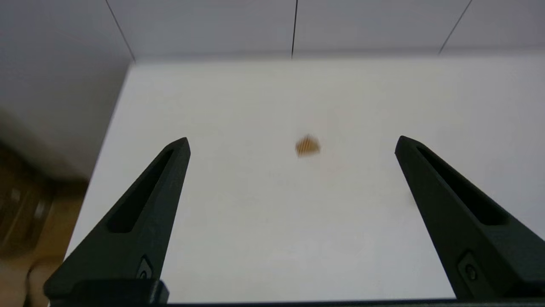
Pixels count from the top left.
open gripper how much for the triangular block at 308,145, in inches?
2.0 in

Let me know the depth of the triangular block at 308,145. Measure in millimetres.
546 mm

